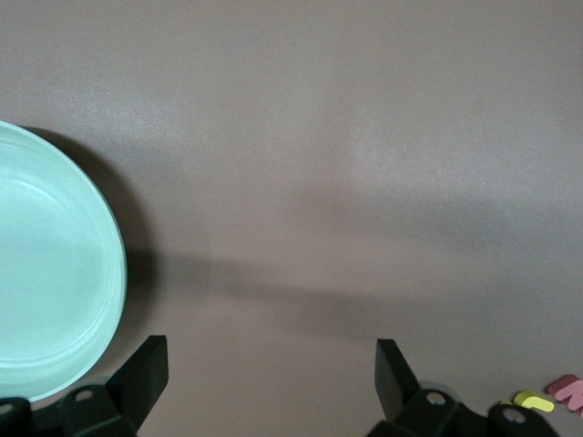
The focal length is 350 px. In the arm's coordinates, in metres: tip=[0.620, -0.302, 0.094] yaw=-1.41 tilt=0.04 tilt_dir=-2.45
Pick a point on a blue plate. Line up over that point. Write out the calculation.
Blue plate: at (61, 245)
Spot straight below the gripper: (278, 289)
Gap right in the picture: about -0.155 m
Gap up in the picture: about 0.037 m
Picture right, in the arm's axes = (cos(yaw), sin(yaw)) = (cos(-1.41), sin(-1.41)) = (0.160, -0.987)
Picture up, in the arm's axes = (-sin(yaw), cos(yaw)) = (0.987, 0.160)
Move = gap right * picture right + gap up * picture up = -0.155 * (0.160, -0.987) + 0.037 * (0.987, 0.160) = (0.012, 0.159) m
Target = tip + move = (0.620, -0.302) + (0.012, 0.159) = (0.632, -0.143) m
Length of the move = sqrt(0.012^2 + 0.159^2) = 0.159 m
Lined up to begin with (within 0.02 m)? 0.159 >= 0.02, so no
